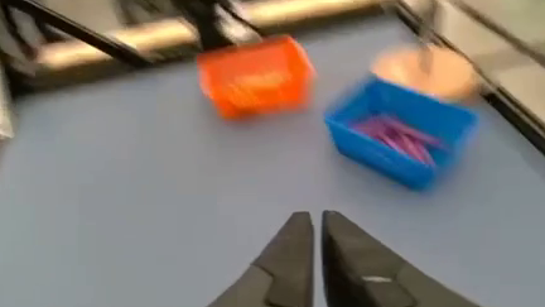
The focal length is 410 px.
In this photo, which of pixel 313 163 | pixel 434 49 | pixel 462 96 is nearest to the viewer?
pixel 313 163

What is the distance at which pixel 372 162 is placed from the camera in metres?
0.488

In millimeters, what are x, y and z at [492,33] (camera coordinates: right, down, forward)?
(1291, -702, 2396)

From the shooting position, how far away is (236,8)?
802mm

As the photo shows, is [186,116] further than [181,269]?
Yes

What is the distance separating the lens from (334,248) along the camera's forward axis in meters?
0.089

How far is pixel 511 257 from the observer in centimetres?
38.6

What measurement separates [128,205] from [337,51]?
0.430 metres

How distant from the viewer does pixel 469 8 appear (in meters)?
2.653

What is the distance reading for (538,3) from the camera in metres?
2.578

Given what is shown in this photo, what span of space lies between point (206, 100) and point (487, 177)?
414 mm

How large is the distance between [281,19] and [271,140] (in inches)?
14.69

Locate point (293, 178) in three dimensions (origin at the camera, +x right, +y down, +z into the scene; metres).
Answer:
(0.025, 0.031, 0.499)

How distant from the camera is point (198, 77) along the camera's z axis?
71.0 centimetres

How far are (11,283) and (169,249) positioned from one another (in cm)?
17.4

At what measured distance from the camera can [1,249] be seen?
47.5 centimetres

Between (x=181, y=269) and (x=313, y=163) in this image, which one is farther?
(x=313, y=163)

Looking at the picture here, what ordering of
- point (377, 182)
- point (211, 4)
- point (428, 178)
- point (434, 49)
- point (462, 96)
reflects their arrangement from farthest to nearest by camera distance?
point (211, 4) > point (434, 49) > point (462, 96) > point (377, 182) > point (428, 178)

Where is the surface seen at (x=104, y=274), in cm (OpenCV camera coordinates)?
(-17.9, 12.9, 43.1)

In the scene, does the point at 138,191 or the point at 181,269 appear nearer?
the point at 181,269

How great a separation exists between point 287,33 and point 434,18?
1.076 ft

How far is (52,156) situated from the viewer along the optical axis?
598mm

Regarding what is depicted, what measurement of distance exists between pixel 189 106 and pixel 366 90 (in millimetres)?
273
